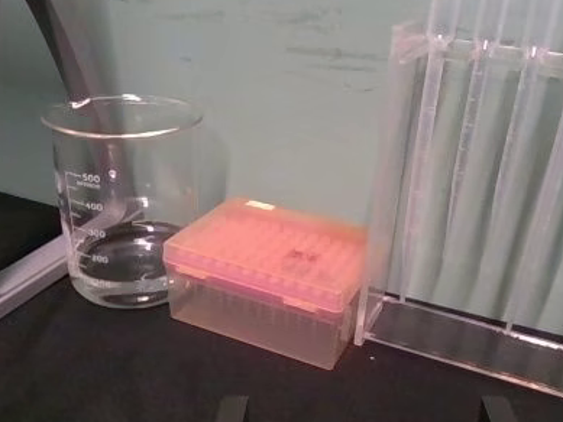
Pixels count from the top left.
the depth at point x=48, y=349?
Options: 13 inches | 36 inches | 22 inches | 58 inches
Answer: 13 inches
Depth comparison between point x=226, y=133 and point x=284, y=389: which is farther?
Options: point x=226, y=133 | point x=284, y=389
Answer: point x=226, y=133
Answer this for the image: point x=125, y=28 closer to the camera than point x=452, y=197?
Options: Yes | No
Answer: No
